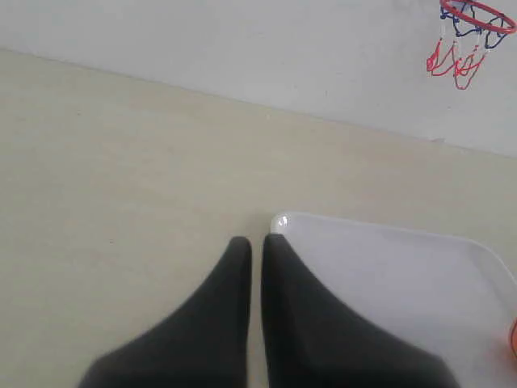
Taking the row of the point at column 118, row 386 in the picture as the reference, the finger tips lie above it.
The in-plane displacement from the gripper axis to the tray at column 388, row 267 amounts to 13.3 cm right and 15.9 cm down.
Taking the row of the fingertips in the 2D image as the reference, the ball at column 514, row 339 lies below it.
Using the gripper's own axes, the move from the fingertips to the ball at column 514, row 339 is 22.2 cm right, 18.4 cm down and 17.6 cm forward.
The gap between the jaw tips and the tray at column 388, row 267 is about 32.4 cm.
